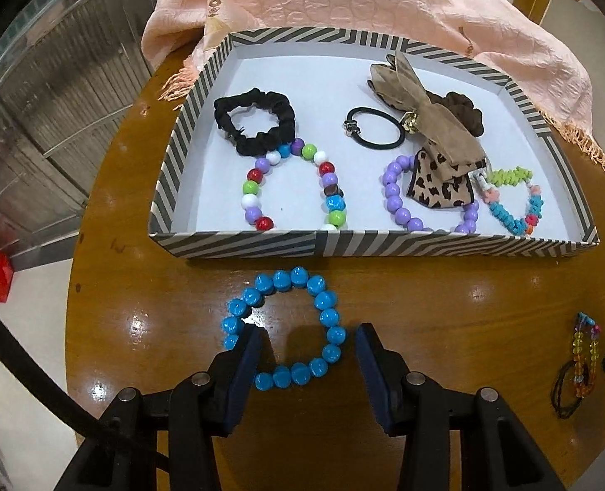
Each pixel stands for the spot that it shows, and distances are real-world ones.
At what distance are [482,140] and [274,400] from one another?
0.257 meters

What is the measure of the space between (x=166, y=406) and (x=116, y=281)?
4.38 inches

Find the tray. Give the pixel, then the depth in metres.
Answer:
(242,244), 0.114 metres

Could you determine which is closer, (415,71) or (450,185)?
(450,185)

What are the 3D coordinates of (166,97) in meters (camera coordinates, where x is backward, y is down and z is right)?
(-0.208, -0.157, -0.142)

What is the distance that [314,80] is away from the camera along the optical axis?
0.644ft

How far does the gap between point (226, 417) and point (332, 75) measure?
25.6 centimetres

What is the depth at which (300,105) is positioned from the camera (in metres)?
0.182

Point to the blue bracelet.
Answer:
(284, 327)

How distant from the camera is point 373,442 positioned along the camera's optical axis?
10.0 centimetres

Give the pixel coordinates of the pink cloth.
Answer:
[392,14]

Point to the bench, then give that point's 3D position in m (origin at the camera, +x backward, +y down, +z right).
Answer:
(434,310), at (-0.126, 0.035, 0.074)

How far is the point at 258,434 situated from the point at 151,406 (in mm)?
67

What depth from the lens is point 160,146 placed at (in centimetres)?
18.0

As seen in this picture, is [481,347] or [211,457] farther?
[481,347]

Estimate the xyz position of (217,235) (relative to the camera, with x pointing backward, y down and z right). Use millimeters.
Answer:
(-103, -5, -35)

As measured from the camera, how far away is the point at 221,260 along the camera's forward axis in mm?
140

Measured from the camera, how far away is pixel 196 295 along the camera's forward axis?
0.132 m

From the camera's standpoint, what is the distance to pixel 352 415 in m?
0.107

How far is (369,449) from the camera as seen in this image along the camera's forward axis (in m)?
0.098

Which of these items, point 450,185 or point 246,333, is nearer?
point 246,333
